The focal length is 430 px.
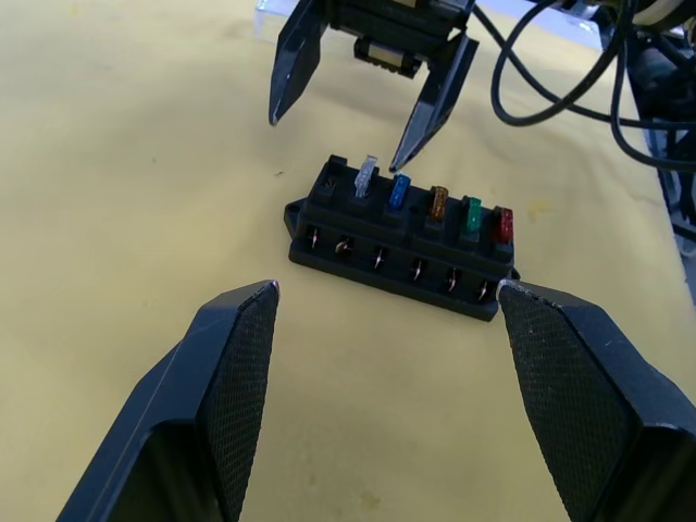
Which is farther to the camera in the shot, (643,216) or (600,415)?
(643,216)

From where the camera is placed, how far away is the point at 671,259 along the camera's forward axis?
10.15 inches

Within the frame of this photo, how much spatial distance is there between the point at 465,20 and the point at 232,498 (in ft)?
0.689

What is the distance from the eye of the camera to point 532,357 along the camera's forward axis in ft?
0.281

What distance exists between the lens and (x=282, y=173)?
0.770ft

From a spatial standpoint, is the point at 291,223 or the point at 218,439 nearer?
the point at 218,439

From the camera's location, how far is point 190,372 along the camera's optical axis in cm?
6.2

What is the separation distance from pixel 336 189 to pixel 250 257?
0.051 metres

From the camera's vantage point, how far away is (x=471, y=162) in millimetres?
270

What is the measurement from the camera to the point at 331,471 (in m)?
0.148

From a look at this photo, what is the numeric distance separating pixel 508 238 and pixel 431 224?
3.5 cm

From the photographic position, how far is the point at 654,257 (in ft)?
0.839

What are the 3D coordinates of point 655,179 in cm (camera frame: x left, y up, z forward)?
(-22.7, 6.0, 31.0)

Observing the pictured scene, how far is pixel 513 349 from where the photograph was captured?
3.83 inches

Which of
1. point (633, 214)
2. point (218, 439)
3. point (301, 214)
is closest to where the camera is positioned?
point (218, 439)

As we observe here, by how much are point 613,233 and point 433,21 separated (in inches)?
6.66

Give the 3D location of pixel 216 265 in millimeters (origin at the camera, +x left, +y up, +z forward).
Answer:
(59, -2, 193)

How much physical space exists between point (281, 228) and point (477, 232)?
94mm

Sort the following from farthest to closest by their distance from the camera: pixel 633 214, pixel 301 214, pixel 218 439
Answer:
pixel 633 214
pixel 301 214
pixel 218 439

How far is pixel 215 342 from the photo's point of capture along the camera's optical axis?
0.222 ft

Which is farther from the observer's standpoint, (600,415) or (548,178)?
(548,178)

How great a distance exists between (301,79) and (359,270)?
0.334ft

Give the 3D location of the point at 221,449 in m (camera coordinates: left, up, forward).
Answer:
(0.018, -0.028, 0.063)
